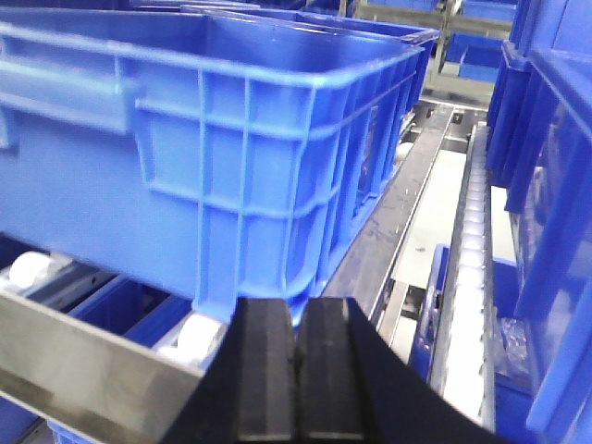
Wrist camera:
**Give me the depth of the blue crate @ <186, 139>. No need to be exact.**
0.26 meters

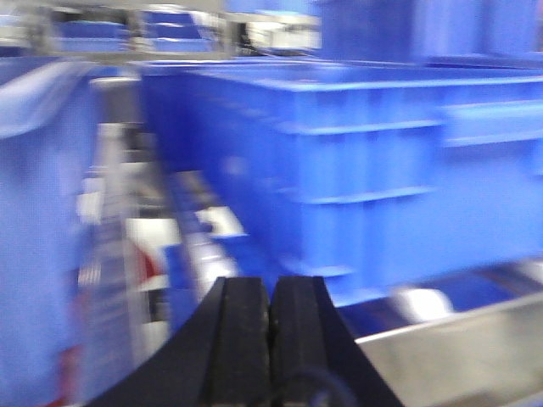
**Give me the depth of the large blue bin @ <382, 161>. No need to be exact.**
0.29 meters

